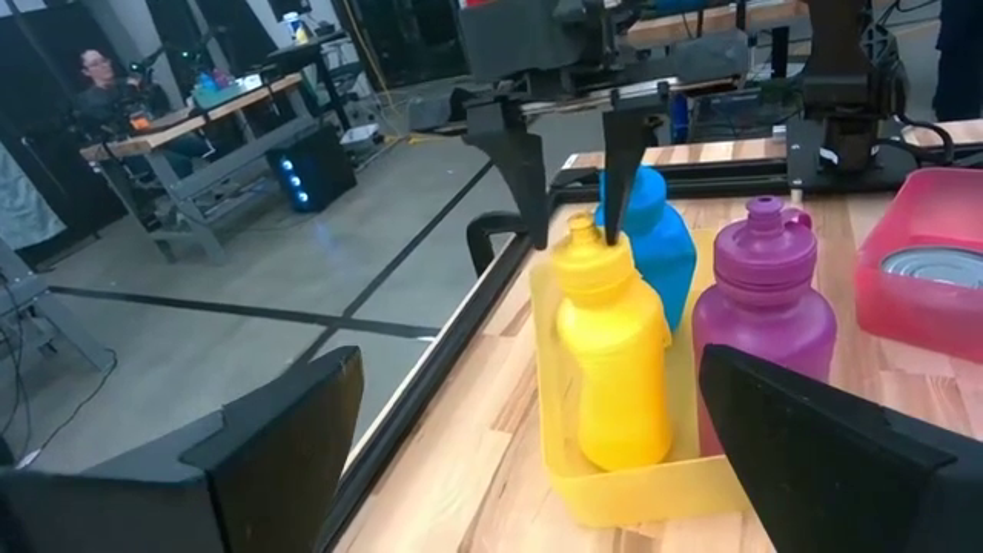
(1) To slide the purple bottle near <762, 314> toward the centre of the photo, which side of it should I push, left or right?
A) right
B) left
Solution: A
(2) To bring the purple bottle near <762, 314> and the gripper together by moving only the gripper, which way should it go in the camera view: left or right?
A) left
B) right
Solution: B
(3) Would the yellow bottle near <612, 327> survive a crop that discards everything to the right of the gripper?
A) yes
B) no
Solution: B
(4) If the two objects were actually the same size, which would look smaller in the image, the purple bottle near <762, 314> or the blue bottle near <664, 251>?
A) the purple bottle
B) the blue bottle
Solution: B
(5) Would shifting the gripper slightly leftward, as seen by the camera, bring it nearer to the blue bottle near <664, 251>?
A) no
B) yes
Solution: A
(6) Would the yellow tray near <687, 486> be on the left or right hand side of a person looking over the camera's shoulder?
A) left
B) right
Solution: B
